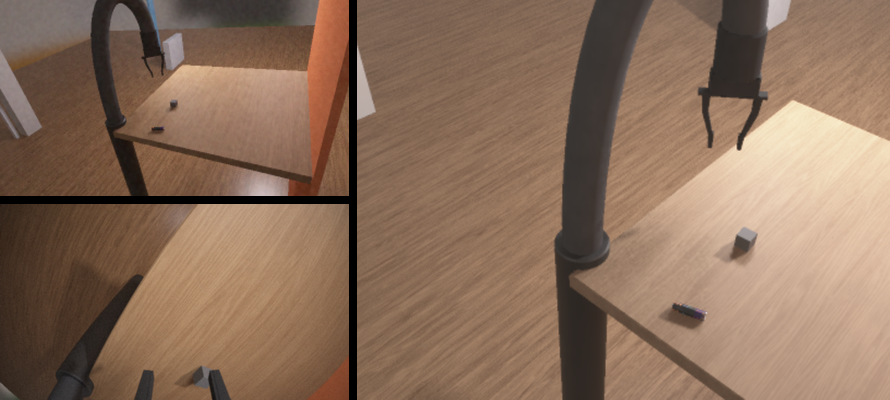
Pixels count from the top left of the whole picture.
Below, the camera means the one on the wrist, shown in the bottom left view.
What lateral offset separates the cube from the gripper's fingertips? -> 3.8 cm to the right or so.
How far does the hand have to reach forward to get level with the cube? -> Approximately 8.5 cm.
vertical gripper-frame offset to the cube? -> Go 10.6 cm down.
